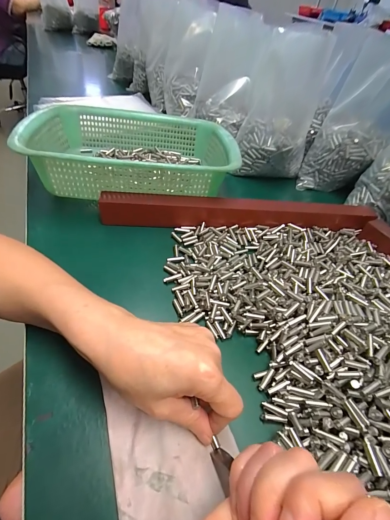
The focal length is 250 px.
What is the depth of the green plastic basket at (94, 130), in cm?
40.2
